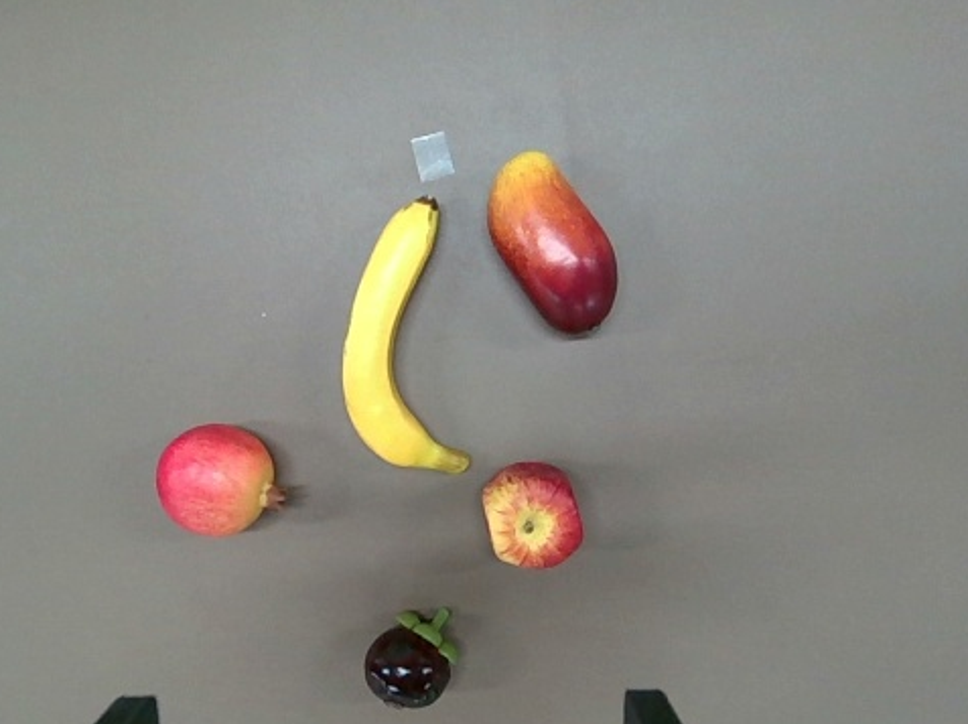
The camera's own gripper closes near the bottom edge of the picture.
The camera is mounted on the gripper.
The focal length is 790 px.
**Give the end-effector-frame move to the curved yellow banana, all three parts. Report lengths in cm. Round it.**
3 left / 2 up / 38 forward

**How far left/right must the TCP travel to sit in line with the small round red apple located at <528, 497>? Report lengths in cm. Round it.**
6 right

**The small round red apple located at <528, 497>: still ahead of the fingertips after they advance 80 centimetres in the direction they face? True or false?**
False

